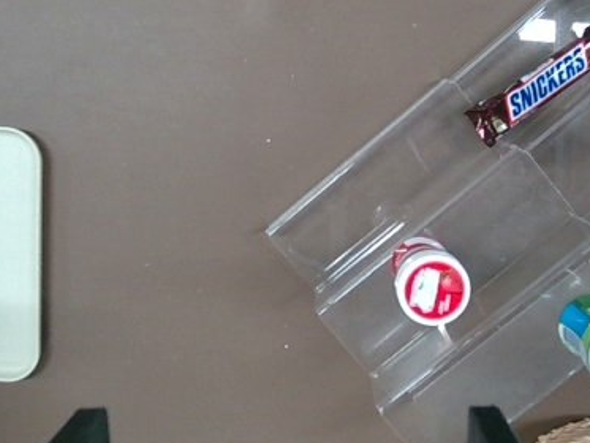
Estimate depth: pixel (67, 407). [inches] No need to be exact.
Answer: 27 in.
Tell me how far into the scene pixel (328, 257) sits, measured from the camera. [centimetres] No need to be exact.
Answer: 61 cm.
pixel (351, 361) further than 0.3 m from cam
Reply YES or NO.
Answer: YES.
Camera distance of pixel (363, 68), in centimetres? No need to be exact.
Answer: 58 cm.
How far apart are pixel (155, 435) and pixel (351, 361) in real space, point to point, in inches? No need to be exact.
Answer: 8 in.
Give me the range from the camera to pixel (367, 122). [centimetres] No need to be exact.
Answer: 59 cm.
